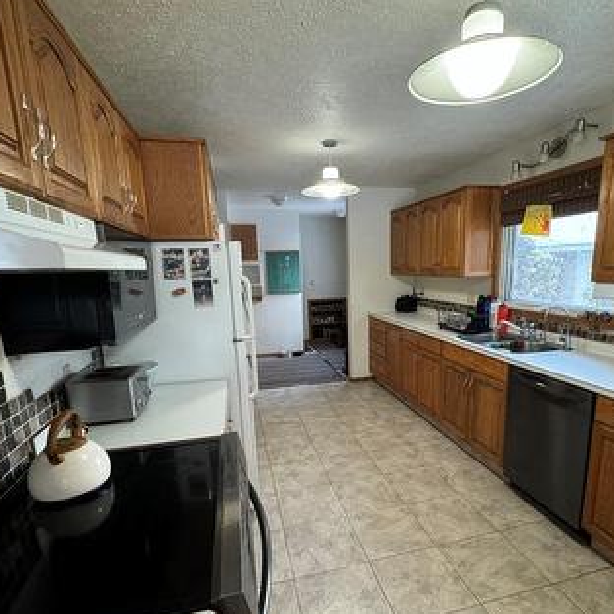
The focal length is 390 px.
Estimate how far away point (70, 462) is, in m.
1.093
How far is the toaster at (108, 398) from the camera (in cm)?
170.0
